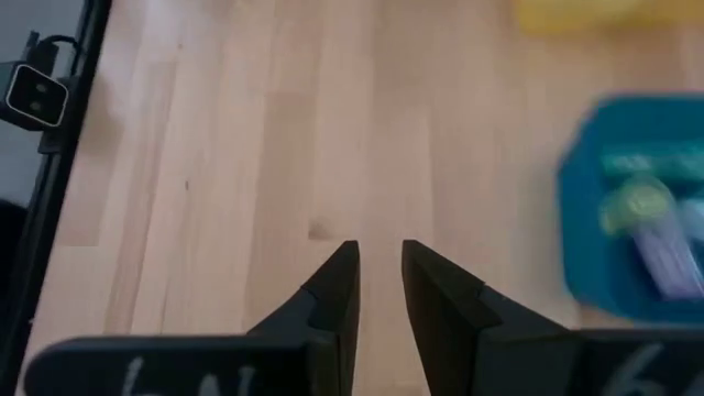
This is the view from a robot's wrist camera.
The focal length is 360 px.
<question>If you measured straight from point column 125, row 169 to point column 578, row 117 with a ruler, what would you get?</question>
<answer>387 millimeters</answer>
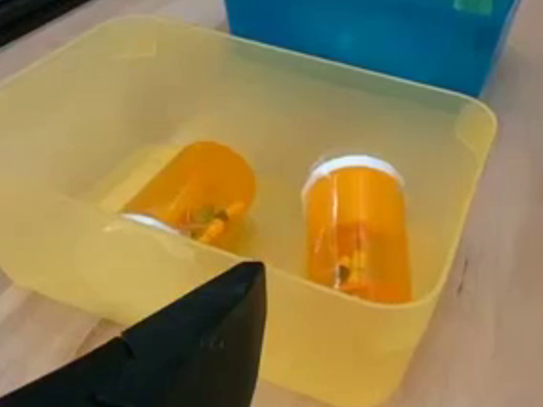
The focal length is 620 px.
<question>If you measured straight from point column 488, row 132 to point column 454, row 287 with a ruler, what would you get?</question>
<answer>70 millimeters</answer>
